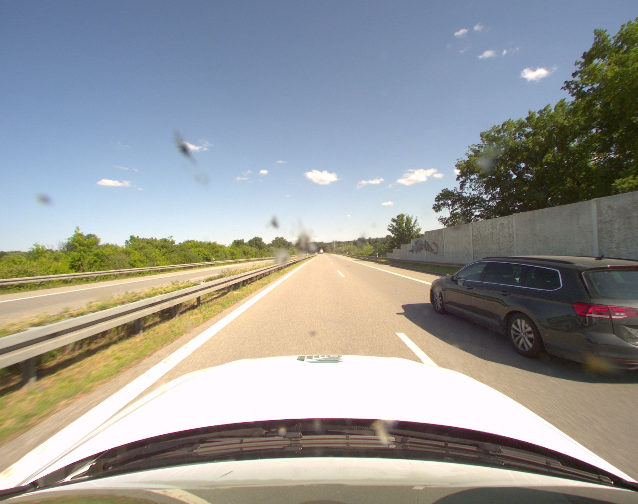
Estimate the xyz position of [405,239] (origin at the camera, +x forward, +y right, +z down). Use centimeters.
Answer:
(4290, 1338, -196)

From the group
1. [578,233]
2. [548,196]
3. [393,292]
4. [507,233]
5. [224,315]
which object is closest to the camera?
[224,315]

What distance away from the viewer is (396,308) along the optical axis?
7.35 m

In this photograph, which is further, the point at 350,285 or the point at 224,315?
the point at 350,285

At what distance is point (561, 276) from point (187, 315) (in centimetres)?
699

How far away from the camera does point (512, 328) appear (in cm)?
418

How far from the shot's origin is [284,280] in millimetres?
15235

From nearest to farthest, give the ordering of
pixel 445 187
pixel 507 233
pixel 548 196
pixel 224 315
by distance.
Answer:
pixel 224 315 < pixel 507 233 < pixel 548 196 < pixel 445 187

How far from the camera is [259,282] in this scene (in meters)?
14.4

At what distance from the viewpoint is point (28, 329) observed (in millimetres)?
3092

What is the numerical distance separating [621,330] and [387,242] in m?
41.9

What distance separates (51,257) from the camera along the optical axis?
21.7m

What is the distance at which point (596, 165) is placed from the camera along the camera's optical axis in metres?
26.5

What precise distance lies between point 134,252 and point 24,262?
10.0 meters

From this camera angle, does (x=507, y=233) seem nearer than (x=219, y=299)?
No

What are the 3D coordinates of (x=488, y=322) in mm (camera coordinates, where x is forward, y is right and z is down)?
(4775, 2908, 1193)

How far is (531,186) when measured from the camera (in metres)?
38.0

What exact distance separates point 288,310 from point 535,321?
522 centimetres

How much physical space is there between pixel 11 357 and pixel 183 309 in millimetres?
4789

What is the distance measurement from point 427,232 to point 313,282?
630 inches

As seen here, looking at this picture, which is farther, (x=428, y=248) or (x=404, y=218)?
(x=404, y=218)

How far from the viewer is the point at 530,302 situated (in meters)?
3.92

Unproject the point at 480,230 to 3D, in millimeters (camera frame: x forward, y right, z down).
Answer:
(17364, 10065, -1311)
